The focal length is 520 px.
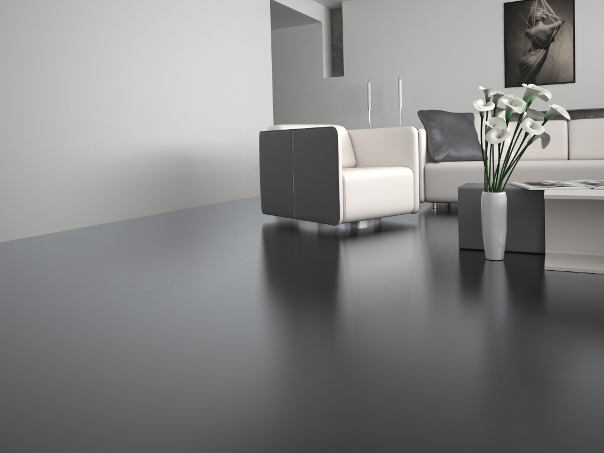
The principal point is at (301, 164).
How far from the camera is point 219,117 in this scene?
17.0 ft

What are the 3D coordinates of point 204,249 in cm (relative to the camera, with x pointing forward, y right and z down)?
(281, -53, 46)

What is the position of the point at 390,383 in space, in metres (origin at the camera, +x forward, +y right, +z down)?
(1.18, 0.20, 0.50)

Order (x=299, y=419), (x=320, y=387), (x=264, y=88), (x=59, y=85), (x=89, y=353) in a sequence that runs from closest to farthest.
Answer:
(x=299, y=419), (x=320, y=387), (x=89, y=353), (x=59, y=85), (x=264, y=88)

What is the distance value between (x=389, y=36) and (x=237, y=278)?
5.32 metres

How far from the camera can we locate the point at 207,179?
500 centimetres

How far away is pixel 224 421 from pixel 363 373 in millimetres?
362

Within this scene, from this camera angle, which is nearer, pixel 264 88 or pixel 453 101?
pixel 264 88

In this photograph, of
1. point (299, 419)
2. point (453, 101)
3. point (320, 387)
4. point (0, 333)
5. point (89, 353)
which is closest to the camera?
point (299, 419)

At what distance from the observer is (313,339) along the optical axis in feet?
4.81

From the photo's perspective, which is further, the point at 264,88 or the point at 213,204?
the point at 264,88

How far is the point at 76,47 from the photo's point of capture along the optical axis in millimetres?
3702

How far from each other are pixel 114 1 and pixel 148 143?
1137 millimetres

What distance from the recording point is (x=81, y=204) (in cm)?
373

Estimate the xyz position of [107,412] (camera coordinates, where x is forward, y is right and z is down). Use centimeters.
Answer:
(109, -41, 52)

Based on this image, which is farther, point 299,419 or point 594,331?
point 594,331

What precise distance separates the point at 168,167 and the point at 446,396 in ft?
12.3

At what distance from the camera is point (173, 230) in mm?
3468

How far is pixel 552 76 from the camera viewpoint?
234 inches

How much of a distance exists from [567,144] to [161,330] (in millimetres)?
3827

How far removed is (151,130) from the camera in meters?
4.34

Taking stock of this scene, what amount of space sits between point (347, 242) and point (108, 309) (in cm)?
143

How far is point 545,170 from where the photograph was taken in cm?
381
